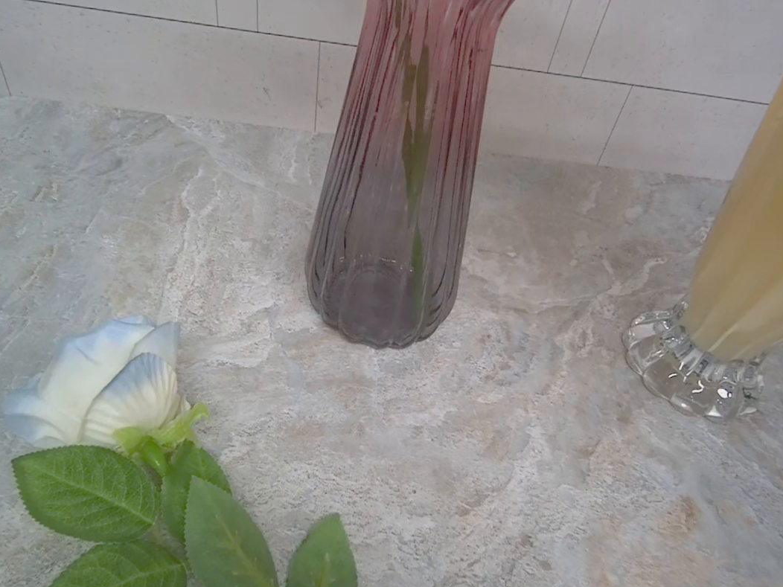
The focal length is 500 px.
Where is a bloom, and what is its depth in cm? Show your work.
Position in the image: (106, 385)
Edges: (87, 333), (96, 444)
Apparent span = √((96 − 87)² + (444 − 333)²) = 111 px
Actual span ≈ 4.5 cm
Depth = focal length × actual span ÷ apparent span = 500 × 4.5 ÷ 111 = 20.3 cm
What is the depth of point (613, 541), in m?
0.254
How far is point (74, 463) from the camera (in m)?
0.211
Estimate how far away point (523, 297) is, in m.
0.370
